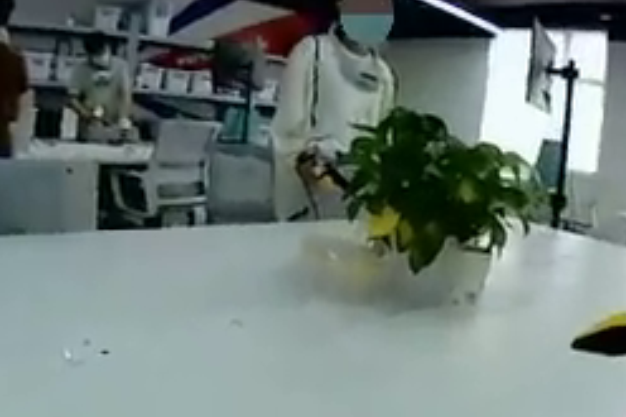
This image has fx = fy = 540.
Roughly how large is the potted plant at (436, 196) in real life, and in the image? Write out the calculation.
True size ≈ 32.1 cm
Edges: (355, 144), (505, 241)
Size in the image = √((505 - 355)² + (241 - 144)²) = 179 px
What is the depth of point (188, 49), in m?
5.837
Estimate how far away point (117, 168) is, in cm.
307.6
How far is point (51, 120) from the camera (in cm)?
498.8
